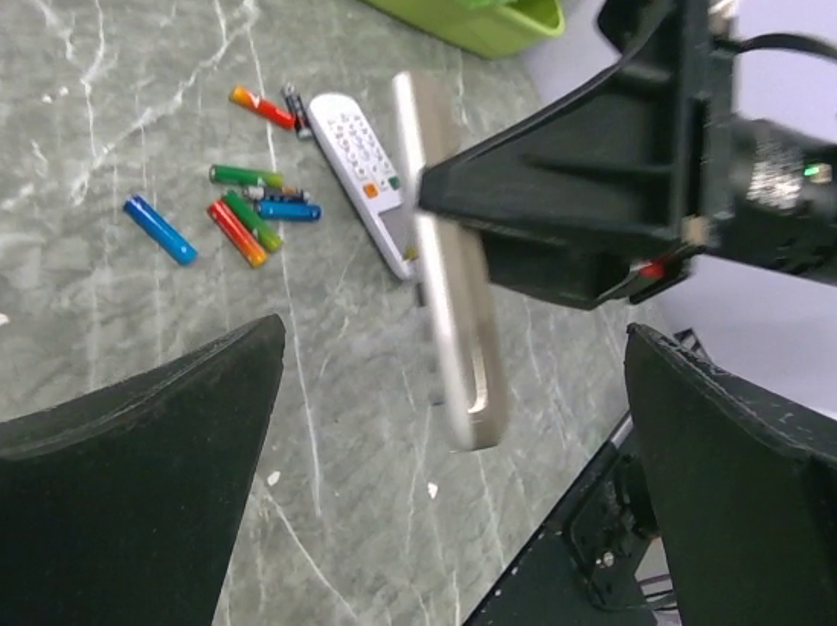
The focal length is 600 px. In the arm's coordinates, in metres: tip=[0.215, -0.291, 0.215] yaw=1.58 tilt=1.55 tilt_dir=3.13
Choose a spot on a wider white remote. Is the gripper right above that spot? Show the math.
Wider white remote: at (349, 145)
Spot straight below the gripper: (149, 498)
Error right in the picture ≈ 0.043 m
Error up in the picture ≈ 0.244 m
Picture right, in the arm's axes = (cos(yaw), sin(yaw)) = (cos(1.58), sin(1.58)) = (-0.009, 1.000)
Picture up, in the arm's axes = (-sin(yaw), cos(yaw)) = (-1.000, -0.009)
Move = error right * picture right + error up * picture up = 0.043 * (-0.009, 1.000) + 0.244 * (-1.000, -0.009) = (-0.244, 0.041) m
Target = tip + move = (0.215, -0.291) + (-0.244, 0.041) = (-0.029, -0.250) m
Distance to move = sqrt((-0.244)^2 + 0.041^2) = 0.247 m
Lined up (within 0.02 m)? 0.247 >= 0.02, so no
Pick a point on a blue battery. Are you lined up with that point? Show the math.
Blue battery: at (136, 207)
Spot straight below the gripper: (149, 498)
Error right in the picture ≈ -0.057 m
Error up in the picture ≈ 0.132 m
Picture right, in the arm's axes = (cos(yaw), sin(yaw)) = (cos(1.58), sin(1.58)) = (-0.009, 1.000)
Picture up, in the arm's axes = (-sin(yaw), cos(yaw)) = (-1.000, -0.009)
Move = error right * picture right + error up * picture up = -0.057 * (-0.009, 1.000) + 0.132 * (-1.000, -0.009) = (-0.131, -0.058) m
Target = tip + move = (0.215, -0.291) + (-0.131, -0.058) = (0.084, -0.349) m
Distance to move = sqrt((-0.131)^2 + (-0.058)^2) = 0.143 m
Lined up (within 0.02 m)? 0.143 >= 0.02, so no
